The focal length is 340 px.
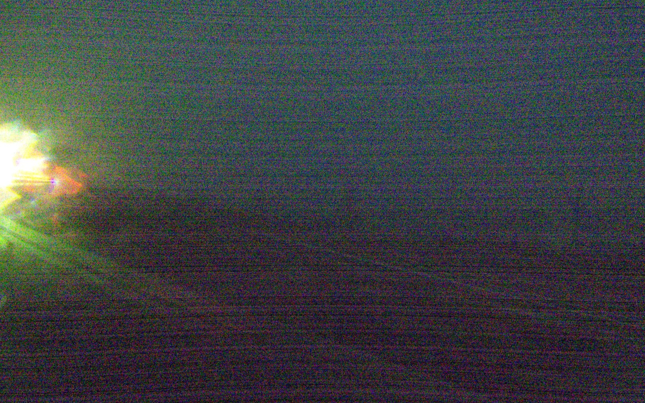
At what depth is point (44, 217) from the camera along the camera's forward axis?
14.5 metres

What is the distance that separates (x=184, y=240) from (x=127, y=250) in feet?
5.13

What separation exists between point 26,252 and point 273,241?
6.40 metres

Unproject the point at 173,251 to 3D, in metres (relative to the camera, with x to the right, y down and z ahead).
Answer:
(-4.25, 1.37, 9.62)

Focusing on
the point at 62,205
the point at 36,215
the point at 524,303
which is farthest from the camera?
the point at 62,205

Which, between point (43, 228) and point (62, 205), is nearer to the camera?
point (43, 228)

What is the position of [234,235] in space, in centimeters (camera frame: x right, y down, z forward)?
(-286, 108, 1104)

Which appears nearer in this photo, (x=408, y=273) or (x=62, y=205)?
(x=408, y=273)

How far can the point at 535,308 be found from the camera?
717 cm

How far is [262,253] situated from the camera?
9.62 metres

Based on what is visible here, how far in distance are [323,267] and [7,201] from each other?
2164 cm

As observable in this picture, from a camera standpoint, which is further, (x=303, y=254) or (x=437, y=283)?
(x=303, y=254)

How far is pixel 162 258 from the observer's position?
8.70 metres

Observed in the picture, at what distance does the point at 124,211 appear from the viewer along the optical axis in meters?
15.0

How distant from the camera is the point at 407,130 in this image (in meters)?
1.57

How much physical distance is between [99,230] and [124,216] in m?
2.44

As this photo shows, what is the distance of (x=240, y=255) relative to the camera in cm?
963

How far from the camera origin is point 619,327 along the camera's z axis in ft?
21.1

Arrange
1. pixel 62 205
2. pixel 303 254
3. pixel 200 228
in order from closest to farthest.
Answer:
1. pixel 303 254
2. pixel 200 228
3. pixel 62 205

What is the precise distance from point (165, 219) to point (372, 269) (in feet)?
28.3

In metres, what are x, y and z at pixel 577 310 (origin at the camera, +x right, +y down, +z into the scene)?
(6.19, 2.55, 8.11)

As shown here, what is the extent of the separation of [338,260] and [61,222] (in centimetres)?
1144

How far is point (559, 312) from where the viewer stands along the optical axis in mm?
7164
